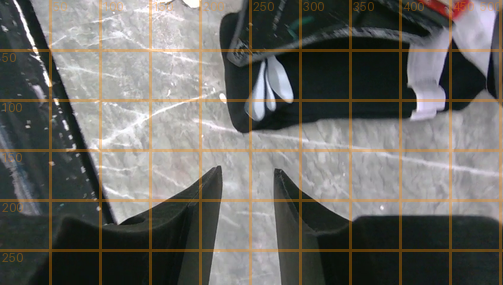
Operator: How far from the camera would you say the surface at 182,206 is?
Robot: About 88 millimeters.
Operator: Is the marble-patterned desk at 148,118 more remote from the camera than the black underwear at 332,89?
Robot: Yep.
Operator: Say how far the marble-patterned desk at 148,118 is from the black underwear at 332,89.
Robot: About 155 millimeters.
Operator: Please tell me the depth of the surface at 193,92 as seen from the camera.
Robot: About 216 millimeters.
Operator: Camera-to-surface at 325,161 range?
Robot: About 225 millimeters.
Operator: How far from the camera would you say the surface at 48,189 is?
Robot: About 245 millimeters.
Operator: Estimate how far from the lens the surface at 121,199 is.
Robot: About 245 millimeters.
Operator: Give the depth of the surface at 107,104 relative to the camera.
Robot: About 223 millimeters.
